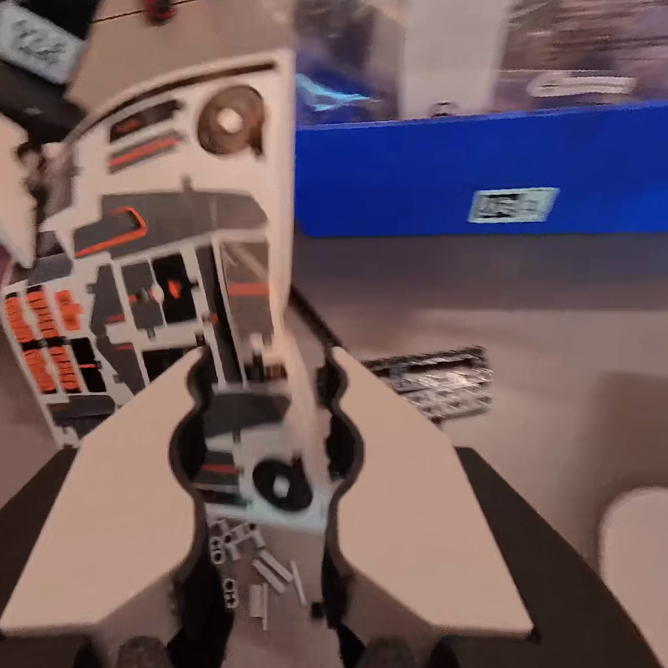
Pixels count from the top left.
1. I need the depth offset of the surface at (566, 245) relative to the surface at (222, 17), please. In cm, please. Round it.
approximately -17 centimeters
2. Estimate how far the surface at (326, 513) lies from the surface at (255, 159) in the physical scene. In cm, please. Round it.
approximately 12 centimeters
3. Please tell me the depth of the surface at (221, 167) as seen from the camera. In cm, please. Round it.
approximately 16 centimeters
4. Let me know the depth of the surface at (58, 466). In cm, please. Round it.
approximately 8 centimeters
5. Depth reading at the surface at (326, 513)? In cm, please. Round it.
approximately 16 centimeters
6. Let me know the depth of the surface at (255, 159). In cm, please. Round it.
approximately 15 centimeters
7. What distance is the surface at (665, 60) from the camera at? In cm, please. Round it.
approximately 23 centimeters
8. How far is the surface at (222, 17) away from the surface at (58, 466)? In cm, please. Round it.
approximately 55 centimeters
